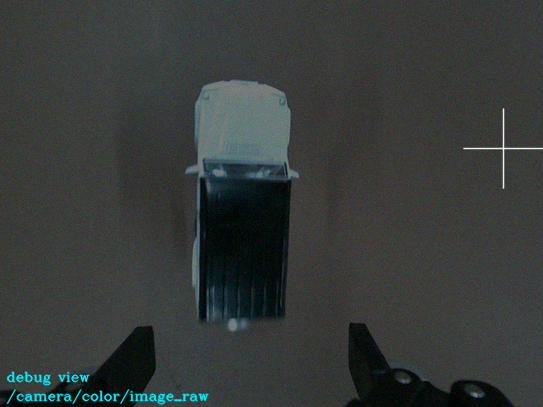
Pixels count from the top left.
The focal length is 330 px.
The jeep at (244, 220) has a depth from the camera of 14.1 cm.
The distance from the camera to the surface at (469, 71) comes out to 22.1 cm.
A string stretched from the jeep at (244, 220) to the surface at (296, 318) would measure 11.0 cm.
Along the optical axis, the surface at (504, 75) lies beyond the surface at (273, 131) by 7.7 cm.
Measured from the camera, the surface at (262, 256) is 14.4 cm away.
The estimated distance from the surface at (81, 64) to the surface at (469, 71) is 24.2 cm.
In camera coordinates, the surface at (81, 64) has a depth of 17.9 cm.
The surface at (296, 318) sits 22.1 cm from the camera.
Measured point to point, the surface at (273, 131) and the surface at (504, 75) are 18.7 cm apart.
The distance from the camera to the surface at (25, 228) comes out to 18.4 cm.
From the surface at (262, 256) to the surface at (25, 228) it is 14.2 cm.
